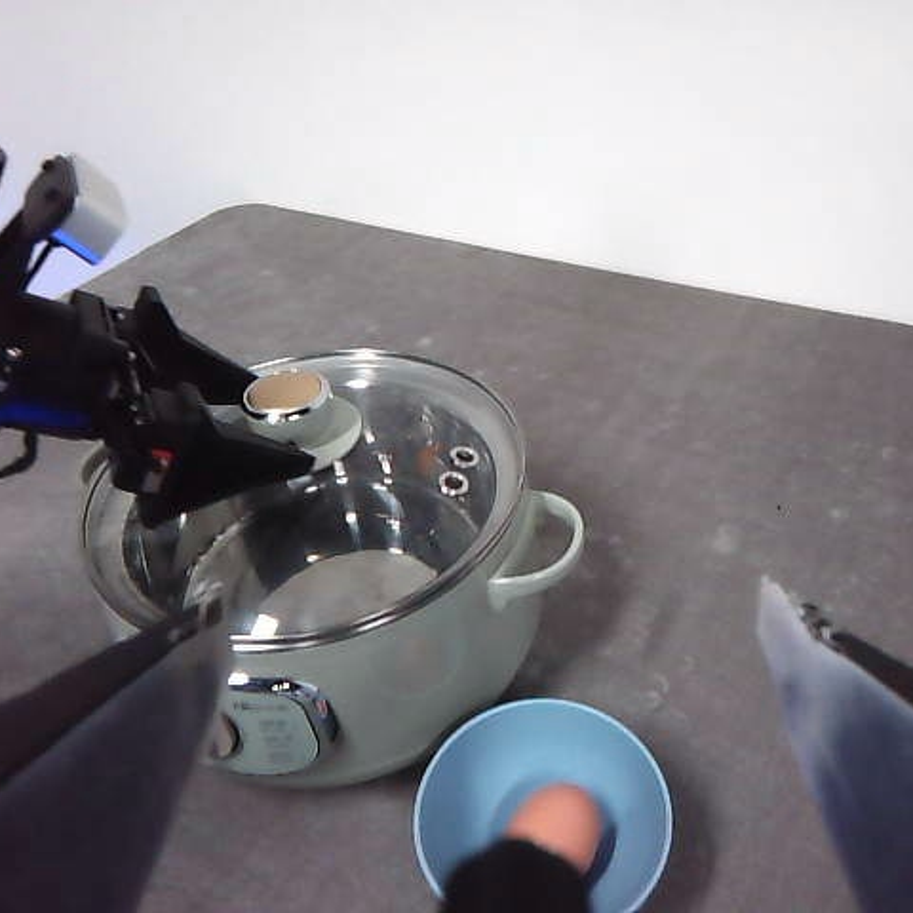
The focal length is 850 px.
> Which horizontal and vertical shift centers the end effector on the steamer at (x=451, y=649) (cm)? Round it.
left by 2 centimetres / down by 17 centimetres
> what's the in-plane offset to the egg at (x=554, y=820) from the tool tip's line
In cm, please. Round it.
right by 3 centimetres / down by 24 centimetres
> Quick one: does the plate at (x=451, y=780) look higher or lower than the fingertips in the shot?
lower
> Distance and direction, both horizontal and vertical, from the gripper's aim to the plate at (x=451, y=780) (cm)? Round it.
left by 2 centimetres / down by 23 centimetres
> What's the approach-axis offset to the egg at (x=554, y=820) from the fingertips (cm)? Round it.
20 centimetres
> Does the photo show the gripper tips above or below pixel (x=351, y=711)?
above
